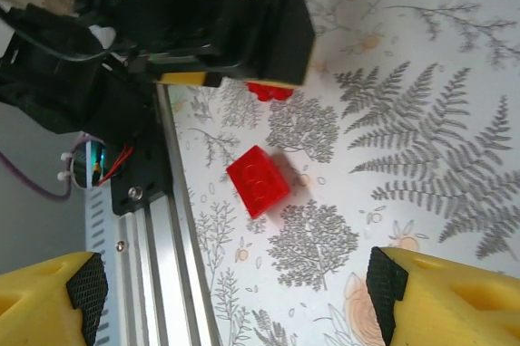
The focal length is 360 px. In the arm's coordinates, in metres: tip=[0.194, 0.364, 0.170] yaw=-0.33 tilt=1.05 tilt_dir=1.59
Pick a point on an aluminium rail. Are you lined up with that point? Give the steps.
Aluminium rail: pixel (152, 259)
Where the gripper would land, going straight down: (368, 300)
Offset right in the picture: about -0.177 m
Offset up in the picture: about 0.042 m
Picture right, in the arm's axes = (cos(yaw), sin(yaw)) = (cos(-0.33), sin(-0.33)) = (0.946, -0.324)
Picture up, in the arm's axes = (-sin(yaw), cos(yaw)) = (0.324, 0.946)
Move = offset right * picture right + offset up * picture up = -0.177 * (0.946, -0.324) + 0.042 * (0.324, 0.946) = (-0.154, 0.097) m
Target = tip + move = (0.194, 0.364) + (-0.154, 0.097) = (0.040, 0.461) m
Distance to move = sqrt((-0.154)^2 + 0.097^2) = 0.182 m
Lined up (within 0.02 m)? 0.182 >= 0.02, so no
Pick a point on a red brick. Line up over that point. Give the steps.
Red brick: pixel (259, 180)
Where the gripper would land, going straight down: (368, 300)
Offset right in the picture: about -0.057 m
Offset up in the picture: about 0.081 m
Picture right, in the arm's axes = (cos(yaw), sin(yaw)) = (cos(-0.33), sin(-0.33)) = (0.946, -0.324)
Picture up, in the arm's axes = (-sin(yaw), cos(yaw)) = (0.324, 0.946)
Move = offset right * picture right + offset up * picture up = -0.057 * (0.946, -0.324) + 0.081 * (0.324, 0.946) = (-0.028, 0.095) m
Target = tip + move = (0.194, 0.364) + (-0.028, 0.095) = (0.166, 0.459) m
Distance to move = sqrt((-0.028)^2 + 0.095^2) = 0.099 m
Lined up before moving (within 0.02 m)? 0.099 >= 0.02, so no
